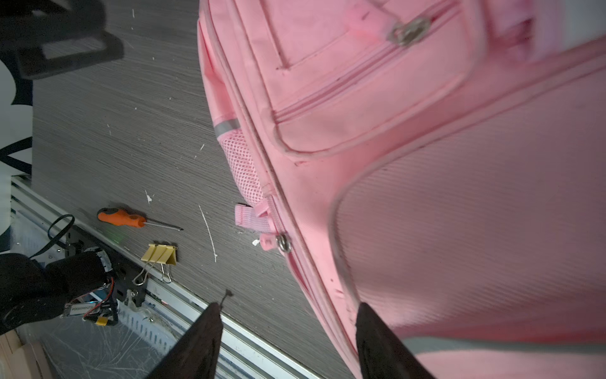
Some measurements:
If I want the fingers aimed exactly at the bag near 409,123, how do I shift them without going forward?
Depth aside, aligning with the bag needs a move of 55 mm to the right and 70 mm up.
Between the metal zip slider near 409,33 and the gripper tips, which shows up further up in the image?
In the image, the metal zip slider near 409,33 appears further up.
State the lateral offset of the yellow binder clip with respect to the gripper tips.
Measured sideways from the fingers, the position of the yellow binder clip is 191 mm to the left.
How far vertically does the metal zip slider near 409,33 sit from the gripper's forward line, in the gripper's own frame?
From the hand camera's perspective, the metal zip slider near 409,33 is offset from the gripper centerline by 105 mm up.
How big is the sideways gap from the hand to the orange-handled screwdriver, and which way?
The arm's lateral step to align the jaws with the orange-handled screwdriver is 272 mm to the left.
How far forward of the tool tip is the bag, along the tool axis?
The approach depth from the fingertips to the bag is about 36 mm.
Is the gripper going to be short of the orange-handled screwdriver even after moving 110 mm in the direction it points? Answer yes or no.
Yes
